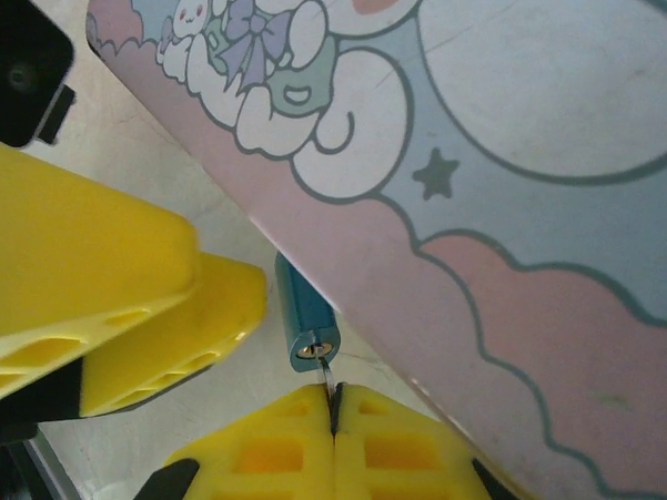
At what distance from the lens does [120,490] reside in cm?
23.5

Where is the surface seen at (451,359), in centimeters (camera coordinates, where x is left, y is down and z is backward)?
(-1.3, 1.2, -5.0)

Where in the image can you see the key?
[327, 374]

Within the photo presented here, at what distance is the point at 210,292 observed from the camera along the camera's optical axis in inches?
4.54

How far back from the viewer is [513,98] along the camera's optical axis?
1.90 inches

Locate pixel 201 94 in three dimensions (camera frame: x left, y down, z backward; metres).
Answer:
(0.025, -0.030, -0.083)

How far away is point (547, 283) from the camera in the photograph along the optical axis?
44mm

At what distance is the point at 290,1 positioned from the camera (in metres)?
0.071

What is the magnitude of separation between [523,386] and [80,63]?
399 millimetres

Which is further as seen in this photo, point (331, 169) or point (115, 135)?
point (115, 135)

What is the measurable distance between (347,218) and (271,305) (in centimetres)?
12.0

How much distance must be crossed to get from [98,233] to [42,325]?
17 millimetres

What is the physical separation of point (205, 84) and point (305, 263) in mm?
43

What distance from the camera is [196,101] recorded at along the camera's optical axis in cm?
8.4

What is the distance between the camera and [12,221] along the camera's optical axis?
0.063 meters

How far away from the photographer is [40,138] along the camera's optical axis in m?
0.145

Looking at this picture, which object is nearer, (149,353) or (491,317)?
(491,317)

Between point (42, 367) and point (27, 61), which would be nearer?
point (42, 367)
